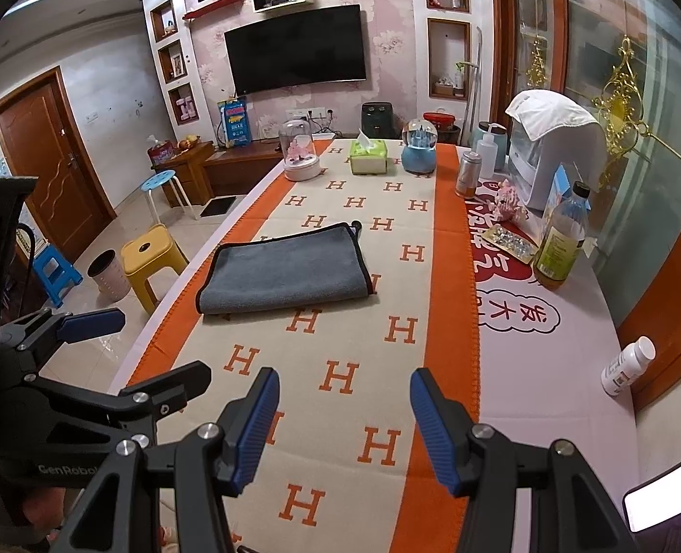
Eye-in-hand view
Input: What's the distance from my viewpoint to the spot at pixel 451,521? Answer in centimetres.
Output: Roughly 22.3 centimetres.
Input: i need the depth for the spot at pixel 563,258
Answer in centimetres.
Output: 39.5 centimetres.
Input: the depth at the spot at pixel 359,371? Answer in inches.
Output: It's roughly 15.0 inches from the lens.
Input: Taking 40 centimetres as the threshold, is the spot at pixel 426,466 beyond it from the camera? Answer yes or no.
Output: no
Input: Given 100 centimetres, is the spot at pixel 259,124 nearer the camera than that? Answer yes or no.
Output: no
